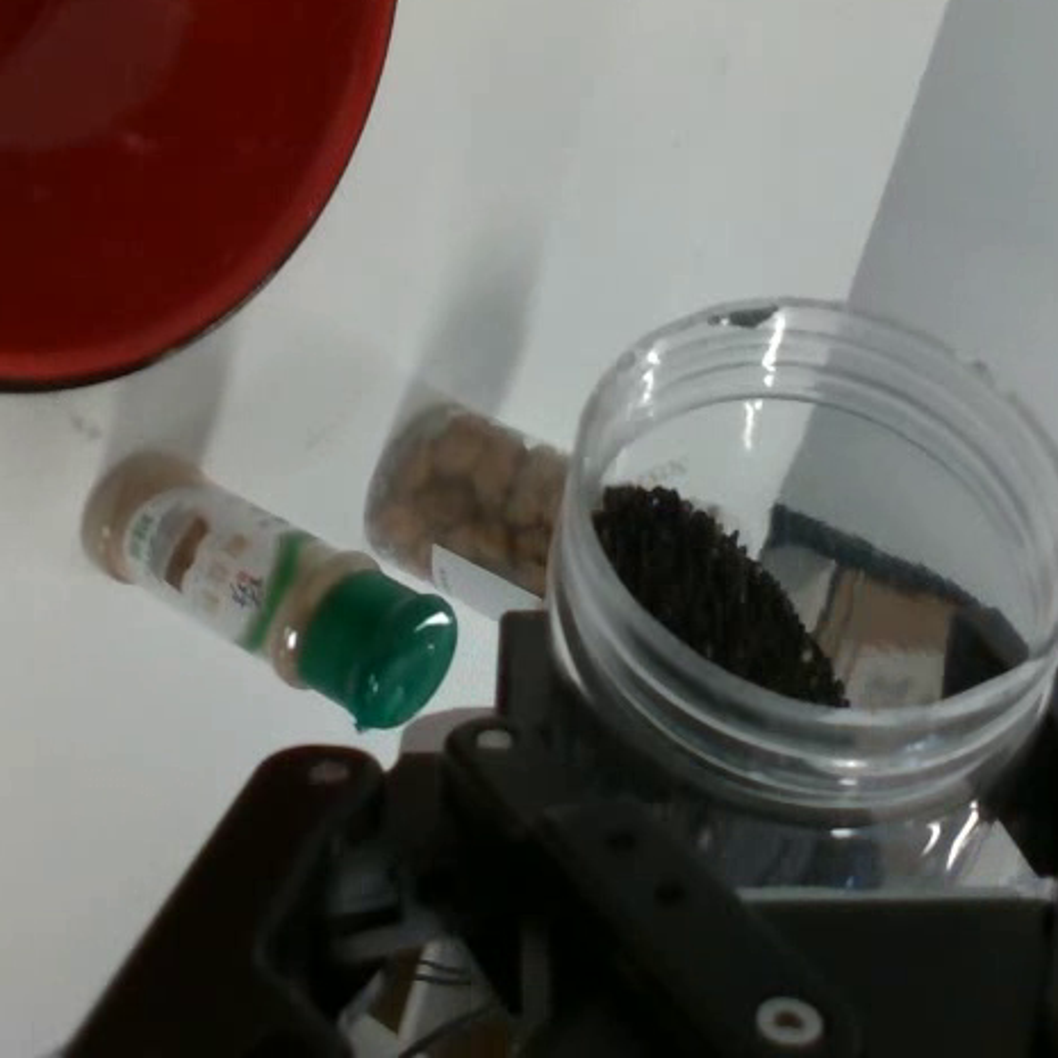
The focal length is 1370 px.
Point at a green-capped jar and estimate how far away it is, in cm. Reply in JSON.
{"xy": [285, 601], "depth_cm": 33.9}
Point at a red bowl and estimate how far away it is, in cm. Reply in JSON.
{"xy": [67, 174], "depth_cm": 29.4}
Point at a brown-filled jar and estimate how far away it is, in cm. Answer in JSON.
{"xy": [476, 499], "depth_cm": 46.1}
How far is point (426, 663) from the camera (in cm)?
34.0
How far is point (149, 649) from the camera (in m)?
0.413
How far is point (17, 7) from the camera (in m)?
0.290
